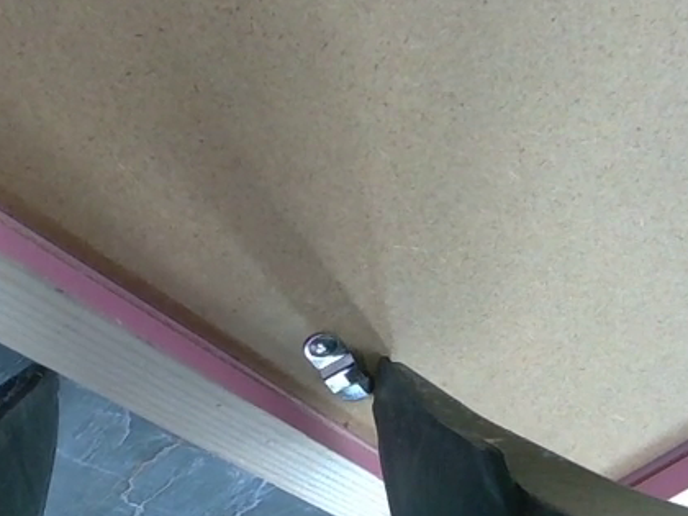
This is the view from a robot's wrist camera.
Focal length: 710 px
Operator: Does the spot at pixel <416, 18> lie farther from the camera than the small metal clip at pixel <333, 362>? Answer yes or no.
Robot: No
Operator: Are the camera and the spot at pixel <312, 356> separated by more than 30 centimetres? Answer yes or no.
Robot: No
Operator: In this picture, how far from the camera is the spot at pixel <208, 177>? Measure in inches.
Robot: It's about 5 inches away.
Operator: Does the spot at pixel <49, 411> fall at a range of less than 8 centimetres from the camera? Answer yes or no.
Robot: No
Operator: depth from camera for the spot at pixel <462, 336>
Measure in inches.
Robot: That's 6 inches.
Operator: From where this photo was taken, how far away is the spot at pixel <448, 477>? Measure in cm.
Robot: The spot at pixel <448, 477> sits about 10 centimetres away.
